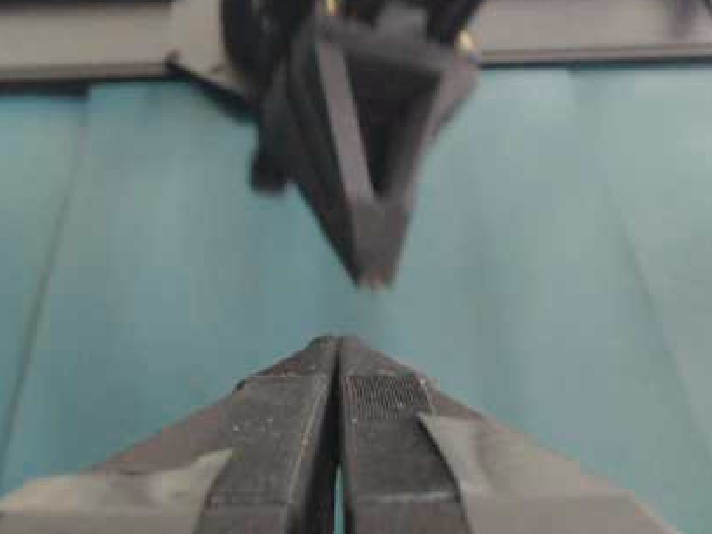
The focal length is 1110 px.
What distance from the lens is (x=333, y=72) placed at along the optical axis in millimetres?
330

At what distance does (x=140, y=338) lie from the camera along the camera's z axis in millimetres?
508

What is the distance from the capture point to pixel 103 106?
2.232 ft

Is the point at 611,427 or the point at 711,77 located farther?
the point at 711,77

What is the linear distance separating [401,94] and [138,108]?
359 millimetres

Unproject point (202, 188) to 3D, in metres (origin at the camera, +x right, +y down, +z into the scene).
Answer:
(-0.083, -0.043, 0.607)

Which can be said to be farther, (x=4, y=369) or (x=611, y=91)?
(x=611, y=91)

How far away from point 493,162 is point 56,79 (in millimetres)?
282

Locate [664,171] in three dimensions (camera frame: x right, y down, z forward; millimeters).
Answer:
(169, -53, 609)

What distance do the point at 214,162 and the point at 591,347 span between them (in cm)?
24.5

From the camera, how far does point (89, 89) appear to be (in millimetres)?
699

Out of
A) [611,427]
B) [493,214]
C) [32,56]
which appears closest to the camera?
[611,427]

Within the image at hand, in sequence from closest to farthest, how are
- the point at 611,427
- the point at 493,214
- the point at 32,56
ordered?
the point at 611,427 → the point at 493,214 → the point at 32,56

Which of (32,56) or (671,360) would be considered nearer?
(671,360)

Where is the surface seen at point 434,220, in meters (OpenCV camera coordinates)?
(0.041, -0.024, 0.577)

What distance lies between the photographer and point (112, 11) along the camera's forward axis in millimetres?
784

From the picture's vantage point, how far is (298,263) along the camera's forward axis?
55.0cm

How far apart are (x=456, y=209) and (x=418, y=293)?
7.3 cm

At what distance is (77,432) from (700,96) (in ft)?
1.39

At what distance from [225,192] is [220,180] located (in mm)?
13

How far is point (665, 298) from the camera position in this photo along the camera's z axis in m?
0.52

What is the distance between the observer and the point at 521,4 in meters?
0.78

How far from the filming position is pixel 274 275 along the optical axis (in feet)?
1.78
